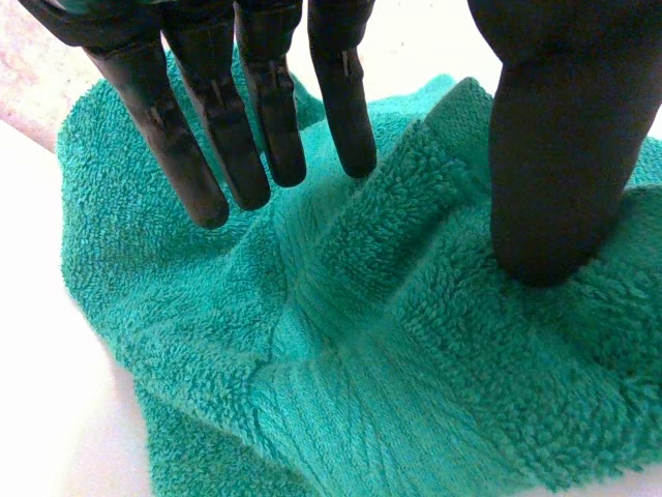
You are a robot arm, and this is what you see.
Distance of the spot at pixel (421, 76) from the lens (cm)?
approx. 34.3 cm
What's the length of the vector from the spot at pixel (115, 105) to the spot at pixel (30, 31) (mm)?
approx. 307 mm
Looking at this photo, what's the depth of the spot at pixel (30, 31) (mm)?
approx. 384 mm
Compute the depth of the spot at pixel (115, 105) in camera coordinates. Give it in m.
approx. 0.187 m
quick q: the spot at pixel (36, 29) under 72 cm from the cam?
yes
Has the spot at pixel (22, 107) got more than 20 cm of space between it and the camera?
yes
